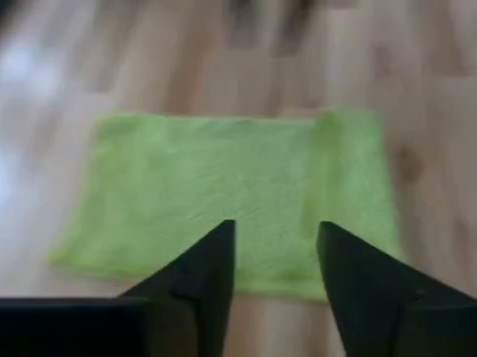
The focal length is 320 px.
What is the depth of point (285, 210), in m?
0.245
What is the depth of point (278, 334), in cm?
20.5
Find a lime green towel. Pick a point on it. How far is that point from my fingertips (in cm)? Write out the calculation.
Where the fingertips would meet: at (284, 237), depth ≈ 11.0 cm
Lime green towel: at (186, 173), depth ≈ 26.8 cm
Forward = object depth − fingertip depth = 26.8 − 11.0 = 15.8 cm
Right of the fingertips ≈ -6.7 cm
Down from the fingertips ≈ -2.6 cm
Straight-line distance = √(forward² + right² + down²) = √(15.8² + (-6.7)² + (-2.6)²) = 17.4 cm
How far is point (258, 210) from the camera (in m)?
0.247
